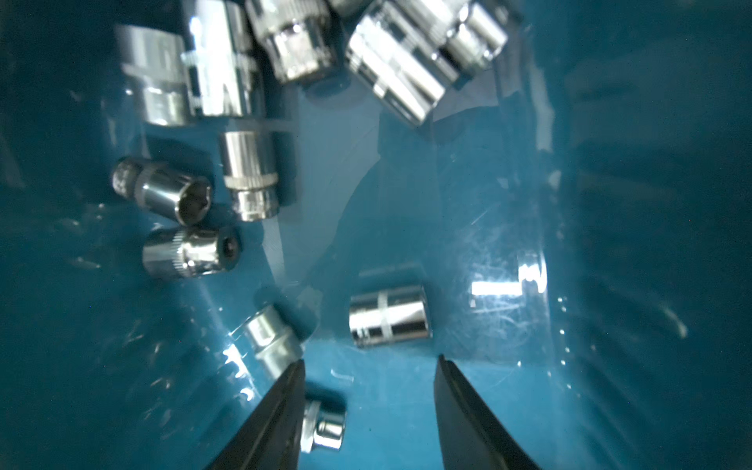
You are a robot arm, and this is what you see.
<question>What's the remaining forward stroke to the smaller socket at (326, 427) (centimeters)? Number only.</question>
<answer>0.6</answer>
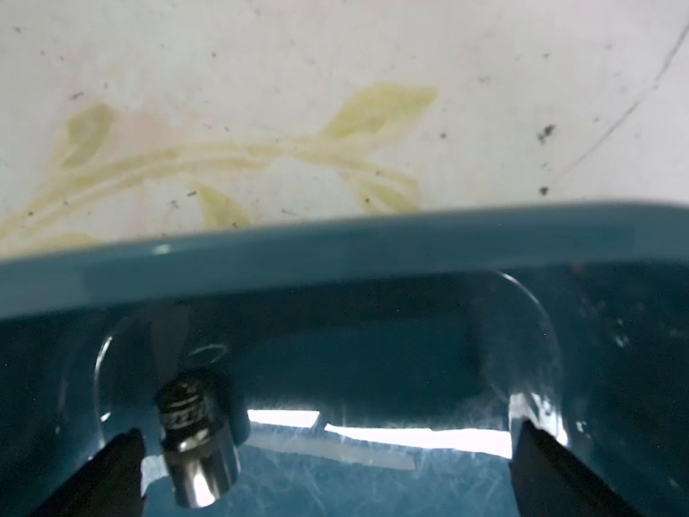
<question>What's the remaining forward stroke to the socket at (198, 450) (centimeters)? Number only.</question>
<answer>0.7</answer>
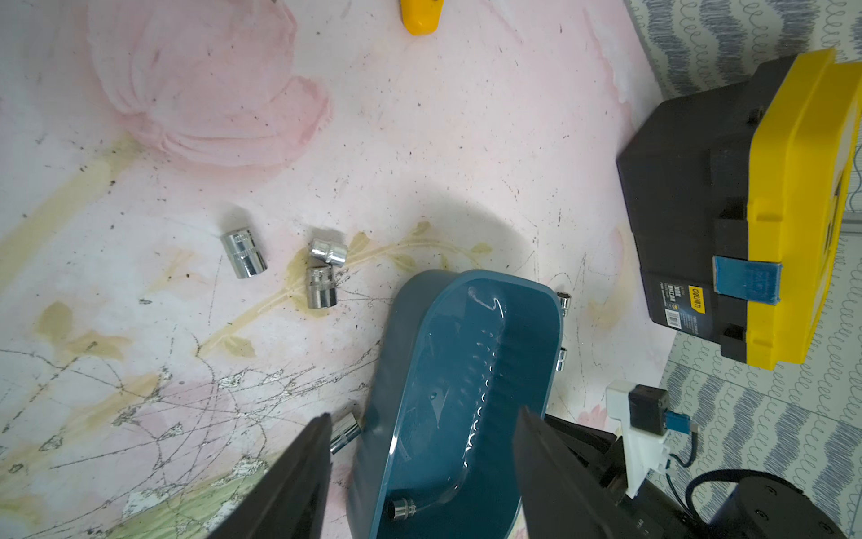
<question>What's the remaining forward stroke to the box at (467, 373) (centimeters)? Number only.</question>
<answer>16.8</answer>
